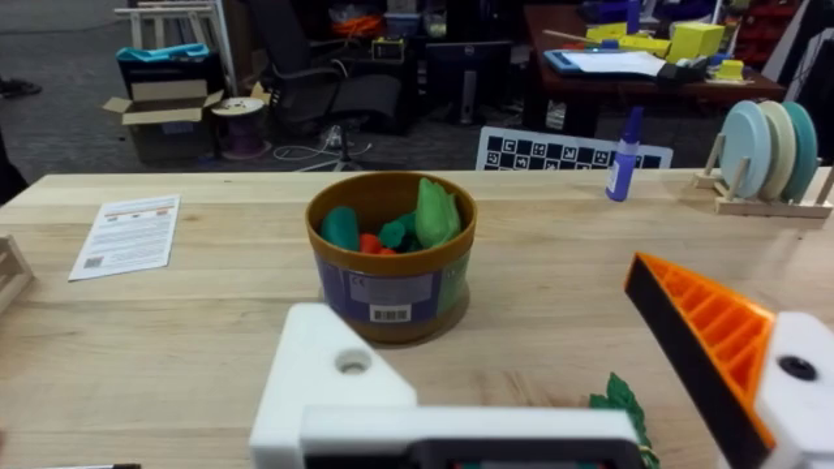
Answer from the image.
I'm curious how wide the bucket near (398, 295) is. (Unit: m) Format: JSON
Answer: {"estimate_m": 0.123}
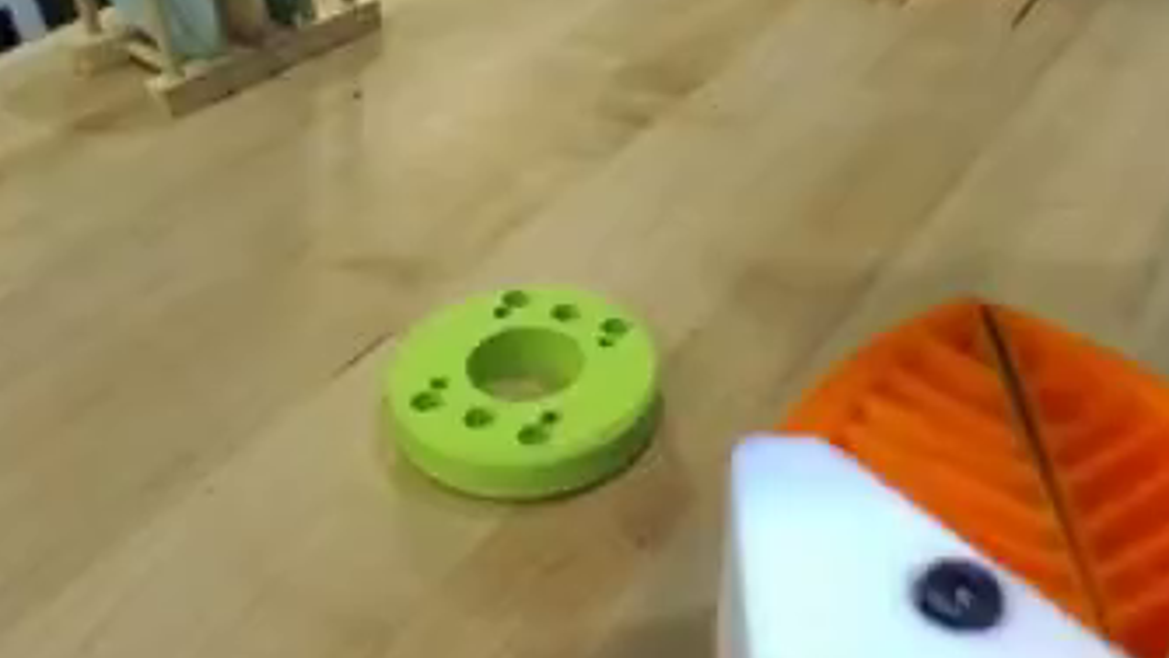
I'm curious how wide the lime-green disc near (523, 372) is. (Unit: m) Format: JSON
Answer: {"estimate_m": 0.086}
